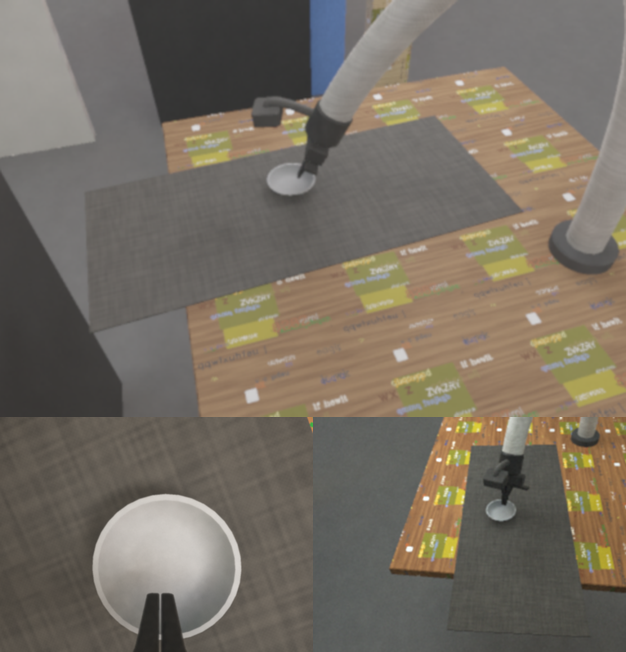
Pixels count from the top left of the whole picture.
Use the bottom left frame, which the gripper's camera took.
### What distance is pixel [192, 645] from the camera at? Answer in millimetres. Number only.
137

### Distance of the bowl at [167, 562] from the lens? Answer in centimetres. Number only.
12.9

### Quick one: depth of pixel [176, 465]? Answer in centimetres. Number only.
12.8

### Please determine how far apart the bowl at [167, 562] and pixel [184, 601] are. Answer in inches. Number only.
1.0

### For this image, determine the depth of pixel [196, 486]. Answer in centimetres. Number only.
12.8

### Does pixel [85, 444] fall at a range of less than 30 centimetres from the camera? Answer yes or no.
yes

